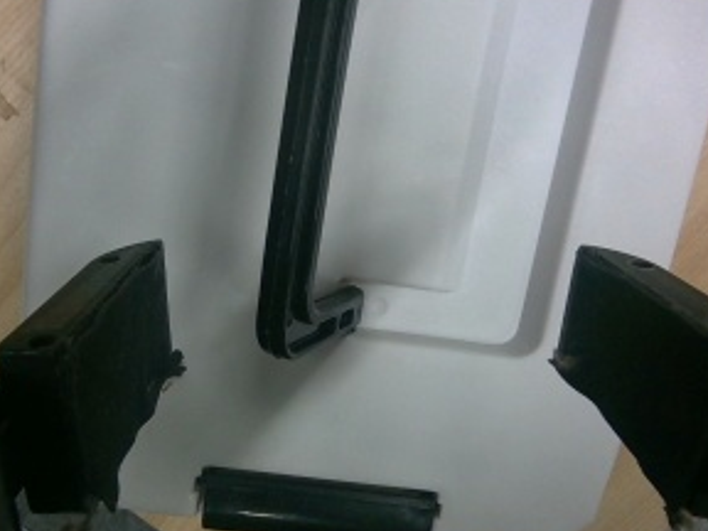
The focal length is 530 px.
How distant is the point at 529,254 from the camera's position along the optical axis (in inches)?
6.14

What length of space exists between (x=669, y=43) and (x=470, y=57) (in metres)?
0.054

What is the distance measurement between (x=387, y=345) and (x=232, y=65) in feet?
0.285

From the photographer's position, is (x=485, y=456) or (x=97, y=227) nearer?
(x=97, y=227)

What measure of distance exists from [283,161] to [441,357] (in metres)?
0.082

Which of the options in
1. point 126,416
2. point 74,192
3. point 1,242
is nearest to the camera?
point 126,416

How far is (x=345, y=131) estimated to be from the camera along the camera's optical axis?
0.141 meters

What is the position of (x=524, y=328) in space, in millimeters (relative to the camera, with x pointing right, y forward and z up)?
(49, 159, -18)

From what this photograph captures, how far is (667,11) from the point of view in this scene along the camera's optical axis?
146mm

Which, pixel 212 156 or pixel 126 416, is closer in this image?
pixel 126 416

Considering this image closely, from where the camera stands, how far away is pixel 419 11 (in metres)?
0.139

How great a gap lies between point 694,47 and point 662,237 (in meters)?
0.051

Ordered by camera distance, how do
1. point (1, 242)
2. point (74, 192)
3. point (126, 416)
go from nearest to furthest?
point (126, 416)
point (74, 192)
point (1, 242)

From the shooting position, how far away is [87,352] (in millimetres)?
68

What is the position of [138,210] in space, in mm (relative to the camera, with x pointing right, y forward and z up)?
(-58, 138, 15)

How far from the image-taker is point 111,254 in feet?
0.297

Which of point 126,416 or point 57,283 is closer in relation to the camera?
point 126,416

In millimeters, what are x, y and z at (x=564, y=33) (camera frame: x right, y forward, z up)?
(56, 146, 63)

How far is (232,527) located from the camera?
0.153 metres

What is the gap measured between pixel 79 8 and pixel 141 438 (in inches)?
4.62

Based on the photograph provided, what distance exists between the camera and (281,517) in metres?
0.152

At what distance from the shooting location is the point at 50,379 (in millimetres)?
63

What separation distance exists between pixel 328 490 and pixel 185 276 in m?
0.075
